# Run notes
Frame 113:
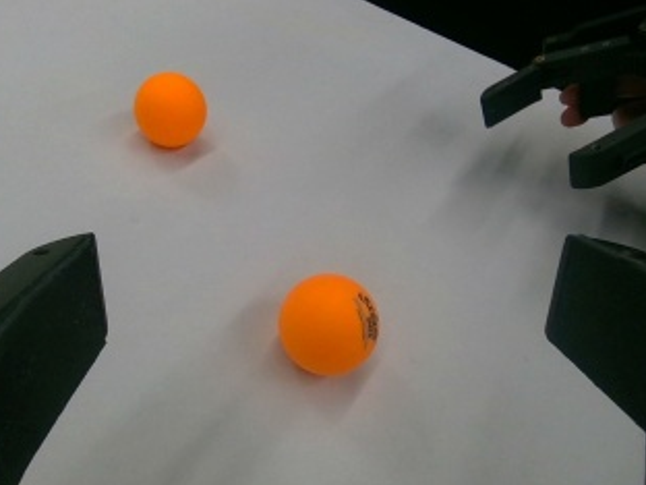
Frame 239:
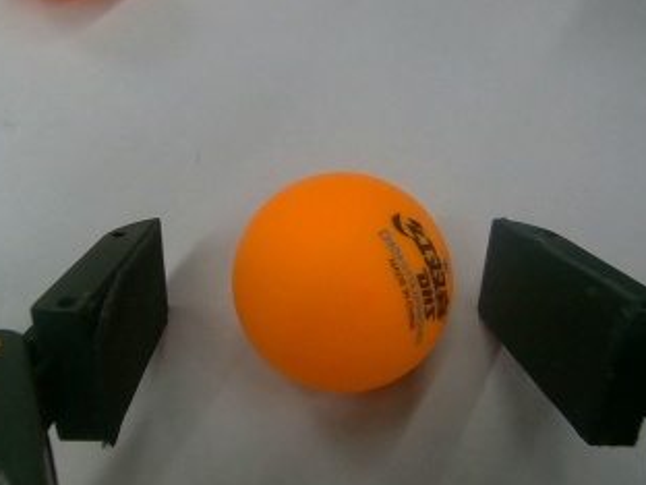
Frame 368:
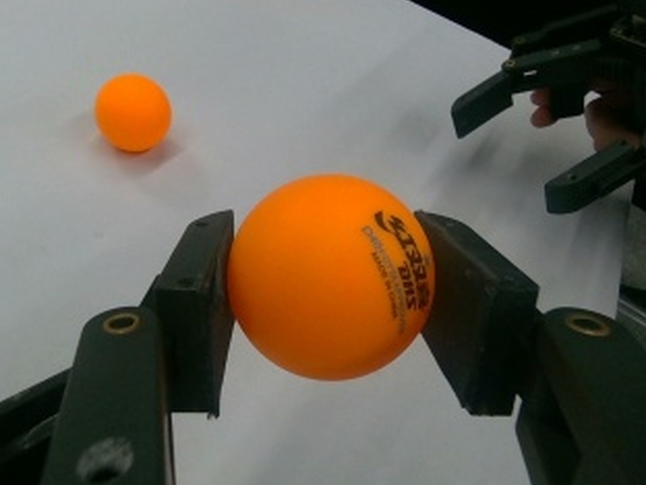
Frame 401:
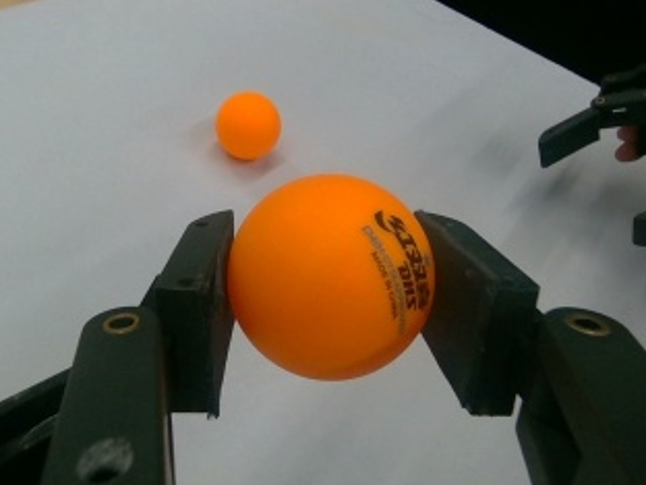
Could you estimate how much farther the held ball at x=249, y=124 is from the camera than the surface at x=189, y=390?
18.1 cm
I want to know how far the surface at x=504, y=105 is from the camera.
40.3 cm
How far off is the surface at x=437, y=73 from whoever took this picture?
40.7 cm
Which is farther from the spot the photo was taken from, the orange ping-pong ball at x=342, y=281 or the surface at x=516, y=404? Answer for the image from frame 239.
the surface at x=516, y=404
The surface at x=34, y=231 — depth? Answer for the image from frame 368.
19.9 cm
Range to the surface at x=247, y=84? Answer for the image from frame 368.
31.0 cm
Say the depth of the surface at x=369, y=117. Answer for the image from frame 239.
13.2 cm
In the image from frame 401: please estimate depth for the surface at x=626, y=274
31.3 cm
